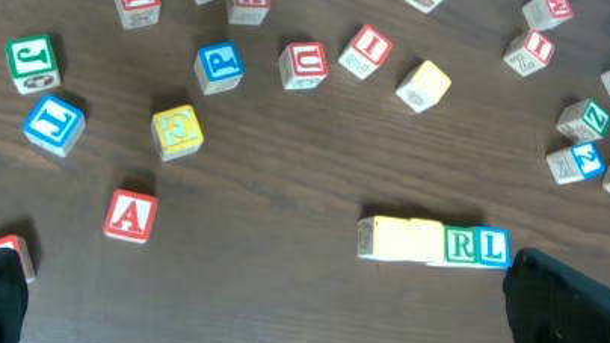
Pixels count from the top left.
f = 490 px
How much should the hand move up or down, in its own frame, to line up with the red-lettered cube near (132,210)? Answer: down: 14 centimetres
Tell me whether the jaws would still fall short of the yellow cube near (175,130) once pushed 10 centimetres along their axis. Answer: yep
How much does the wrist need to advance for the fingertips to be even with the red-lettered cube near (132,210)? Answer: about 20 centimetres
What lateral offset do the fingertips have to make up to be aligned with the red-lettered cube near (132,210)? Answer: left: 9 centimetres
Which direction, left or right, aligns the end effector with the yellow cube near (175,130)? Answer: left
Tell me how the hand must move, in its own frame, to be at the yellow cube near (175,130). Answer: left: 6 centimetres, then down: 10 centimetres, then forward: 24 centimetres
